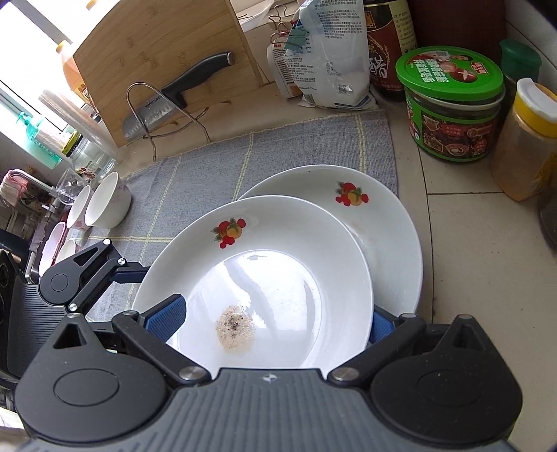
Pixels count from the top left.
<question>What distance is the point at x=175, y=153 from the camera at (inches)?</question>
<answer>Maybe 16 inches.</answer>
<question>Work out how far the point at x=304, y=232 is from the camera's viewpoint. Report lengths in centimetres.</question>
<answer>Somewhere near 15 centimetres.</answer>
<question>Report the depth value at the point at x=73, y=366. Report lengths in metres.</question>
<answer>0.05 metres or so.</answer>
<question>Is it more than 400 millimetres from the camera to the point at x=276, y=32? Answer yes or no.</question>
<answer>no</answer>
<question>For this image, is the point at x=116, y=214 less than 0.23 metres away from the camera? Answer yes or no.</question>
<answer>no</answer>
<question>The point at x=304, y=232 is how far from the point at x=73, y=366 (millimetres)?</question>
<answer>It's about 132 millimetres.</answer>
